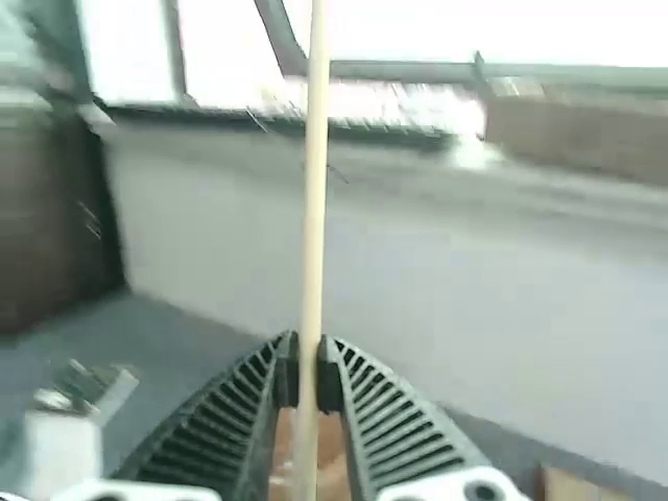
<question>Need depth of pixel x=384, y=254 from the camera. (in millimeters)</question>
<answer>540 mm</answer>
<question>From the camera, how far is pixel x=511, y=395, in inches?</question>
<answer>19.9 in</answer>
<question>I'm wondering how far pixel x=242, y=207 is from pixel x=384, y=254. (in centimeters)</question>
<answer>21.1 cm</answer>
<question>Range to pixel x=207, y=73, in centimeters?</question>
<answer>74.7 cm</answer>
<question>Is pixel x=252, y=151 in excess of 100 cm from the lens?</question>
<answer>no</answer>
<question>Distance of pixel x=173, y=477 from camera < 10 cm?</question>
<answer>yes</answer>
